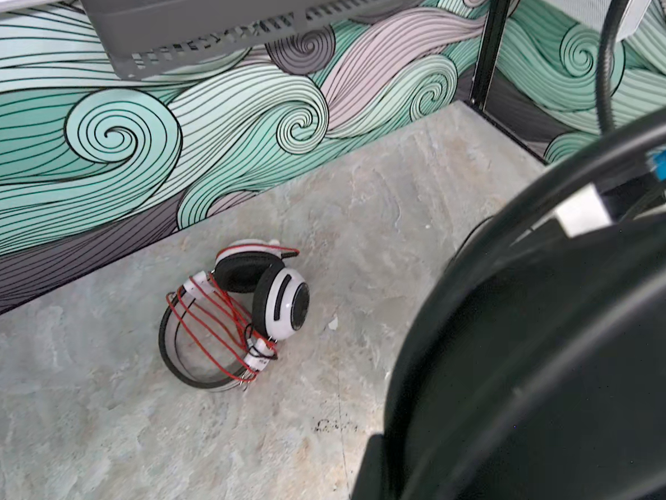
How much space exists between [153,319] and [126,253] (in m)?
0.159

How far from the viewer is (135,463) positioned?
539 millimetres

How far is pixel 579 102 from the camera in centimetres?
70.6

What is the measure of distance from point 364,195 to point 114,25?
18.43 inches

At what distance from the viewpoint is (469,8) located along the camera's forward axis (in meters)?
0.758

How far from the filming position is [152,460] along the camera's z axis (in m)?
0.538

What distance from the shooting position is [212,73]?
62.0 centimetres

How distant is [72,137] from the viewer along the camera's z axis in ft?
1.938

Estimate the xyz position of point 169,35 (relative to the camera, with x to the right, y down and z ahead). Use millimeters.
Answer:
(-160, -202, 405)

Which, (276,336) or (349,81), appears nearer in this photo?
(276,336)

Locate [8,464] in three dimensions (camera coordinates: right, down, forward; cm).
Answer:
(-40.1, 25.0, 55.8)

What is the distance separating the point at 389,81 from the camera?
2.592 feet

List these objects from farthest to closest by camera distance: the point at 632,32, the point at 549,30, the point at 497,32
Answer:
1. the point at 497,32
2. the point at 549,30
3. the point at 632,32

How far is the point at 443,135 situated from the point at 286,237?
0.424 meters

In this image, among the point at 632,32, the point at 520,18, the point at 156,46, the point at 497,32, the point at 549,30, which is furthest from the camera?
the point at 497,32

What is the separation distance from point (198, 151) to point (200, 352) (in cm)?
31.5

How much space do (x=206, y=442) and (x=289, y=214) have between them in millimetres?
373

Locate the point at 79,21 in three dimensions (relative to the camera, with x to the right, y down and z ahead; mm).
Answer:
(-301, -261, 507)

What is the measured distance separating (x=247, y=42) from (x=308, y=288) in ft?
1.158

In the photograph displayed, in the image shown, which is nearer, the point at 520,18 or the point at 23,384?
the point at 23,384

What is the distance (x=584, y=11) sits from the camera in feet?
1.792

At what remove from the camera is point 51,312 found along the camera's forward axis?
0.678 meters

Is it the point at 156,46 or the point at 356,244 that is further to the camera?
the point at 356,244
